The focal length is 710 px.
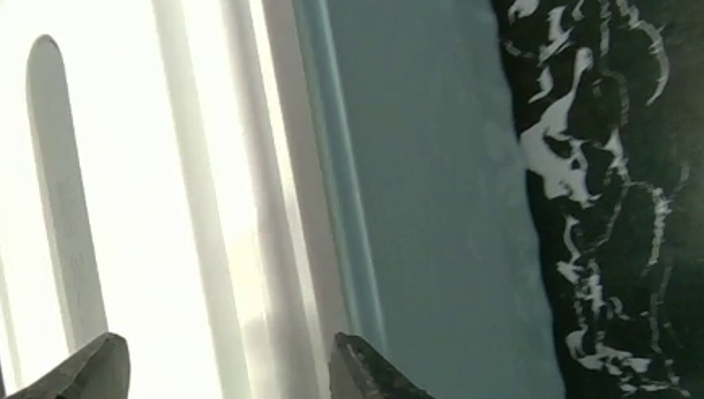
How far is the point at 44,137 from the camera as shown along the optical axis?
0.824 ft

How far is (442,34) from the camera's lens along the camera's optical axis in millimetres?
255

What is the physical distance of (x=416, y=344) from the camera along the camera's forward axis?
0.197 m

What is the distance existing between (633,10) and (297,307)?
177 millimetres

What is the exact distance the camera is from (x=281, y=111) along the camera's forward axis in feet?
0.557

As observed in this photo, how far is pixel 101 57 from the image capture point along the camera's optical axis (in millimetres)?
215

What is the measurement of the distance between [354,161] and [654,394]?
6.40 inches

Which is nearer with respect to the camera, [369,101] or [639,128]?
[369,101]

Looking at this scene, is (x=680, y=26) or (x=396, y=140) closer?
(x=396, y=140)

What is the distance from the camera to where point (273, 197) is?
17.1cm

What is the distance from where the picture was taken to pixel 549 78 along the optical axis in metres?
0.292

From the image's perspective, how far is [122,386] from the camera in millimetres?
135

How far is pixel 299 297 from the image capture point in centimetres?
16.9

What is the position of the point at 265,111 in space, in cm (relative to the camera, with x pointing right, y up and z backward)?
(-2.2, 2.1, -17.3)

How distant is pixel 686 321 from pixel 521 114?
0.100 metres

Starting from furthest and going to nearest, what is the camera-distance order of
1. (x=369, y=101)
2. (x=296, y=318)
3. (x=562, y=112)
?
(x=562, y=112) > (x=369, y=101) > (x=296, y=318)

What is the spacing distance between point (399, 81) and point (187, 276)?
0.086 m

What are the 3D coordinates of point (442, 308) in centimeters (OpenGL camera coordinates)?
(2.7, -3.3, -21.7)

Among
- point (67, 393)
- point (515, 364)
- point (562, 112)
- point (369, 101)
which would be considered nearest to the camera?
point (67, 393)

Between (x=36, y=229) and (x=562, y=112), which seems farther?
(x=562, y=112)

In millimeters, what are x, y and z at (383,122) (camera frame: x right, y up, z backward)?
(8, 21, -202)

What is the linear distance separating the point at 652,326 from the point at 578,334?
1.12 inches

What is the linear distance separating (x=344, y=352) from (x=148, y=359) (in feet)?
0.349
